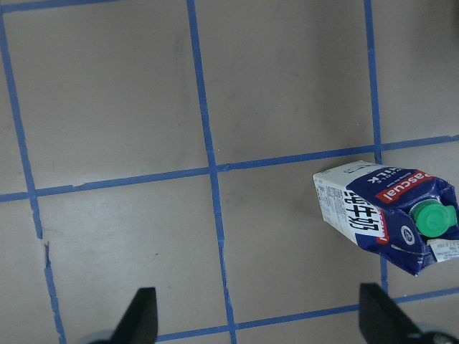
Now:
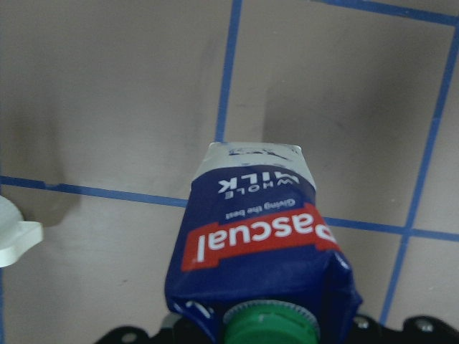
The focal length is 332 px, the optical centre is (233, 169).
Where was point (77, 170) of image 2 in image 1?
[96, 168]
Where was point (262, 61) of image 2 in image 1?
[221, 41]
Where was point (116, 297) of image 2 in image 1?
[155, 271]
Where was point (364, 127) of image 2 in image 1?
[316, 71]
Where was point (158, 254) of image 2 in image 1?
[180, 222]
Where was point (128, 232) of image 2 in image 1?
[150, 210]
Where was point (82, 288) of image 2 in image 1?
[124, 270]
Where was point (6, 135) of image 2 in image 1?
[33, 154]
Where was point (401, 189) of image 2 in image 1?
[362, 114]
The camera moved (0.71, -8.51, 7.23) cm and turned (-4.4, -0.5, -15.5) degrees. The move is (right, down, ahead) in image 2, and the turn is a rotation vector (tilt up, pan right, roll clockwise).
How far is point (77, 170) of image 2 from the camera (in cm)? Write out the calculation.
In image 1: (96, 168)
Lens distortion: small
Corrected for the turn = (96, 168) rotated by (4.4, 0.5, 15.5) degrees = (107, 106)
Parallax in y = 106 - 170 = -64 px
Pixels from centre = 106 - 169 = -63 px
Depth = (focal length * move down - pixels from centre * move ahead) / parallax = (332 * (-8.51) - (-63) * 7.23) / (-64) = (-2825.32 - (-455.49)) / (-64) = -2369.83 / (-64) = 37.0 cm
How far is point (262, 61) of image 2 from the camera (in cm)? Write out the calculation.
In image 1: (221, 41)
Lens distortion: small
Corrected for the turn = (221, 41) rotated by (4.4, 0.5, 15.5) degrees = (263, 13)
Parallax in y = 13 - 61 = -48 px
Pixels from centre = 13 - 169 = -156 px
Depth = (focal length * move down - pixels from centre * move ahead) / parallax = (332 * (-8.51) - (-156) * 7.23) / (-48) = (-2825.32 - (-1127.88)) / (-48) = -1697.44 / (-48) = 35.4 cm
